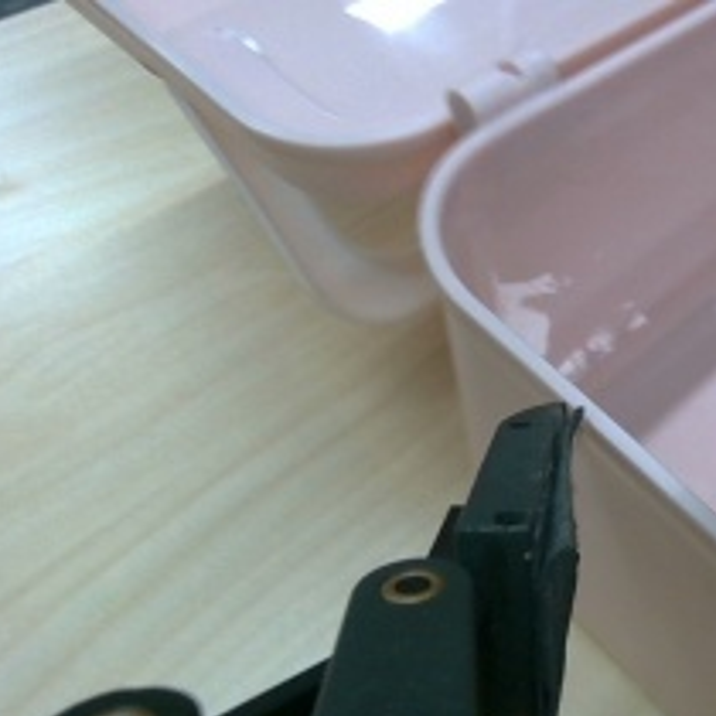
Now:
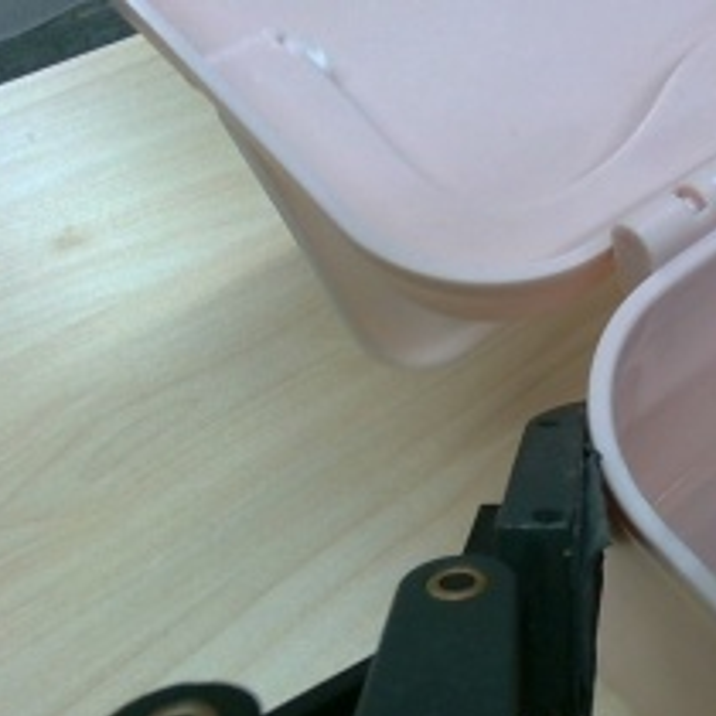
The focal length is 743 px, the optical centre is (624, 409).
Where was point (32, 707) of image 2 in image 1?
out of view
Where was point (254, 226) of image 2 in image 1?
[185, 172]
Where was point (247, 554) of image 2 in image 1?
[186, 458]
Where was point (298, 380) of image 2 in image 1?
[231, 307]
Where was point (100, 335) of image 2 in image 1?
[40, 271]
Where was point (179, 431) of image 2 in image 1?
[119, 354]
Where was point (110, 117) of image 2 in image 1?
[41, 74]
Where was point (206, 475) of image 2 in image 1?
[146, 391]
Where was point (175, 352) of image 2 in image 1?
[113, 285]
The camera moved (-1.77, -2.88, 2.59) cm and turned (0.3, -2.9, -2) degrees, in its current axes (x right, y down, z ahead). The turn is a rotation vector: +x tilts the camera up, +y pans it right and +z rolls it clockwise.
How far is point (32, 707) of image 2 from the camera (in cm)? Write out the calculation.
Match in image 1: out of view, so can't triangulate
Estimated depth ≈ 18.3 cm
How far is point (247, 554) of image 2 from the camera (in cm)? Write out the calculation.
Match in image 1: (186, 458)
Lens distortion: small
With the camera's turn undone = (186, 458) rotated by (-0.3, 2.9, 2) degrees = (234, 446)
Shift in y = 446 - 554 = -108 px
Pixels from centre = 446 - 409 = 37 px
Depth = (focal length · move down - pixels from centre · move ahead) / shift = (743 · (-2.88) - 37 · 2.59) / (-108) = (-2139.84 - 95.83) / (-108) = -2235.67 / (-108) = 20.7 cm
